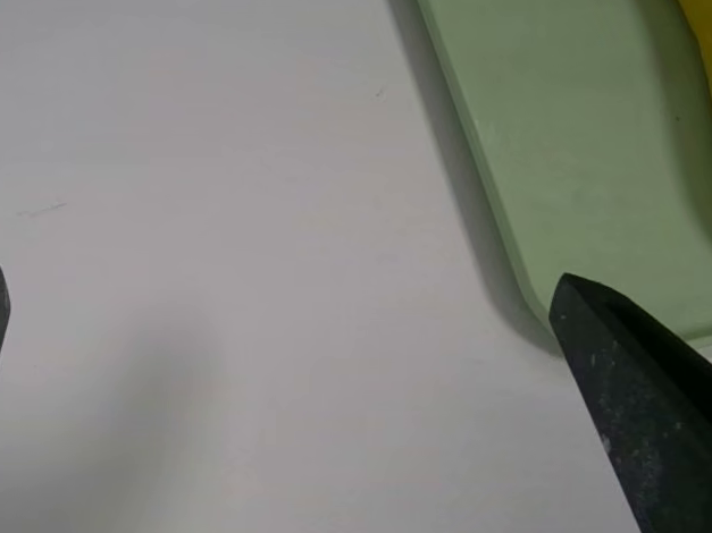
<question>How far from the camera would you say pixel 410,184 is? No need to be exact.</question>
<answer>27 cm</answer>
<question>Given pixel 382,521 and pixel 641,273, return the one farther from the camera.</question>
<answer>Pixel 641,273</answer>
<question>Work out how far pixel 155,150 is from the camera's viewpoint. No need to be exact.</question>
<answer>25 cm</answer>
